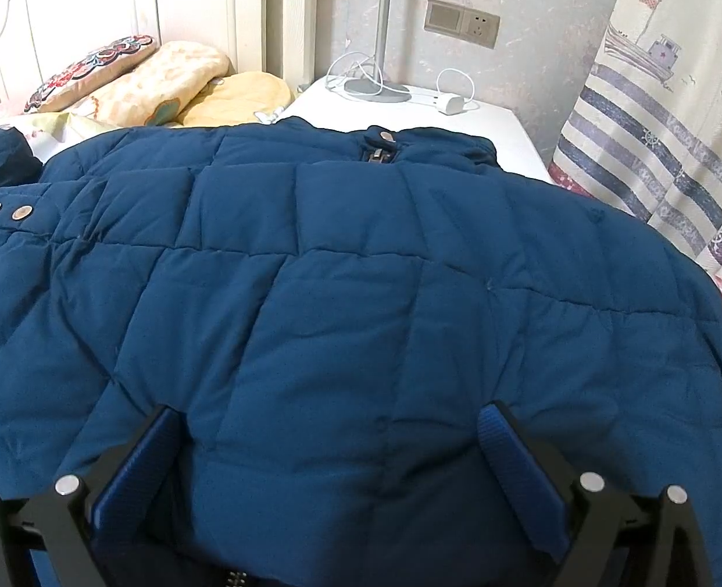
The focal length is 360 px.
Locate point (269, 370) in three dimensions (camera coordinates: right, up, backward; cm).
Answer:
(-2.9, -2.5, -11.0)

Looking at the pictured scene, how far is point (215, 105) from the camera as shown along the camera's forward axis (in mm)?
647

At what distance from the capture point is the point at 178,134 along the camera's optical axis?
20.1 centimetres

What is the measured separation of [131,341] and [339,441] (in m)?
0.085

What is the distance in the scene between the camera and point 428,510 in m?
0.091

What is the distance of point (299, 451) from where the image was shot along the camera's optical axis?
0.318 ft

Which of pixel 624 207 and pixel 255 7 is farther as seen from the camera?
pixel 255 7

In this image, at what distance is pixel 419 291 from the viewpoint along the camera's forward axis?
0.130 m

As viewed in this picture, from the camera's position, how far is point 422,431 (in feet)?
0.339

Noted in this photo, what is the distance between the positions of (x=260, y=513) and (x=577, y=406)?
0.374 ft

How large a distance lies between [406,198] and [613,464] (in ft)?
0.466

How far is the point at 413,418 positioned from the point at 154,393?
0.285 feet

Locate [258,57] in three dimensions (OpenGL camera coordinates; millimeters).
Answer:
(-248, 611, -753)

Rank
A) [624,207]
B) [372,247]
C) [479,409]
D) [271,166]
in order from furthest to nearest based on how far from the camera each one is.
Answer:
[624,207] → [271,166] → [372,247] → [479,409]

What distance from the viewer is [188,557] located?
76 mm

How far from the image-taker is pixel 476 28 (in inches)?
26.02

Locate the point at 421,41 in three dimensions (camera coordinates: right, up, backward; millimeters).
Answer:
(163, 620, -716)

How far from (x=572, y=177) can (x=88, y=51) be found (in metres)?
1.393

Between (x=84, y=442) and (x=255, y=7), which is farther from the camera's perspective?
(x=255, y=7)

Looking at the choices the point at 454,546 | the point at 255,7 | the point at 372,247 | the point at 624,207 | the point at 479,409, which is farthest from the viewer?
the point at 255,7

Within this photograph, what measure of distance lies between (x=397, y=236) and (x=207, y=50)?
89.9cm

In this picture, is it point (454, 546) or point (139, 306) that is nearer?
point (454, 546)

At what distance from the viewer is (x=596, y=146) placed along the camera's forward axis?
1.721 ft
